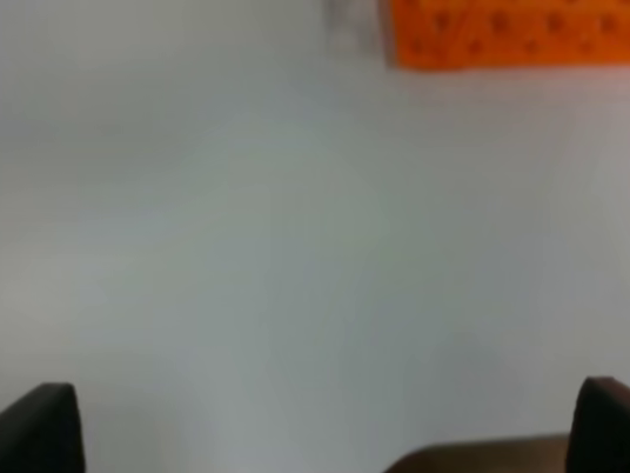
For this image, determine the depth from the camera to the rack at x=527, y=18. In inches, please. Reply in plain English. The distance between the lens and the rack at x=527, y=18 is 16 inches.
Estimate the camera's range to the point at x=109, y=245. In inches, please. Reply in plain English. The point at x=109, y=245 lies at roughly 15 inches from the camera.
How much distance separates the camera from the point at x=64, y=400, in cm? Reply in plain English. The estimated depth of the point at x=64, y=400 from the camera is 11 centimeters.
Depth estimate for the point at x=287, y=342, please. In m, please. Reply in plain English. The depth of the point at x=287, y=342 is 0.37 meters.
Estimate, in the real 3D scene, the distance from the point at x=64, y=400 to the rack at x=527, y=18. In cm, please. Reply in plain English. The distance of the point at x=64, y=400 from the rack at x=527, y=18 is about 37 centimeters.
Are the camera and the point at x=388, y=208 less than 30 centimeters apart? No
